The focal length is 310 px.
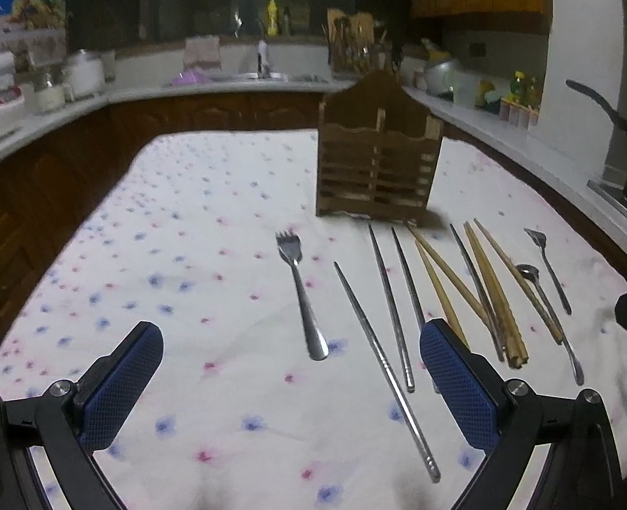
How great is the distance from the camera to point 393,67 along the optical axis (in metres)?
1.510

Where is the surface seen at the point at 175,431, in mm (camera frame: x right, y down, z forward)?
(-84, 115, 162)

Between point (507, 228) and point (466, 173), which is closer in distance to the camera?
point (507, 228)

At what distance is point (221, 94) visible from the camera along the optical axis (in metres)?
1.216

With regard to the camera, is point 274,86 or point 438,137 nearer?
point 438,137

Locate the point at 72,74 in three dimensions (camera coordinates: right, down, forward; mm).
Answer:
(-1269, -944, 1073)

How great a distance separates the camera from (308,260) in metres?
0.318

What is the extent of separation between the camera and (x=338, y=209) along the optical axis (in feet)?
1.273

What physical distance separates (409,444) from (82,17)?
2.689m

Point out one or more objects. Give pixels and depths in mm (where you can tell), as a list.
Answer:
- spoon (576, 368)
- large fork (302, 293): 279 mm
- table (184, 255): 305 mm
- small fork (547, 265): 336 mm
- wooden two-compartment utensil holder (378, 156): 343 mm
- sink (264, 75)

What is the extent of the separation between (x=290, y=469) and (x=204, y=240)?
0.827 feet

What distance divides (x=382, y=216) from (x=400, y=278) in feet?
0.370

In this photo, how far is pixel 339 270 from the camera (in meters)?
0.307

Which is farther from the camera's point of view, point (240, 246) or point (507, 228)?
point (507, 228)

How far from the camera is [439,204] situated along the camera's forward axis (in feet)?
1.472

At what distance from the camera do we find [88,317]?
0.724 feet

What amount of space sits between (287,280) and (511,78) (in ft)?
5.222

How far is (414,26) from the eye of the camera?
160.8 centimetres
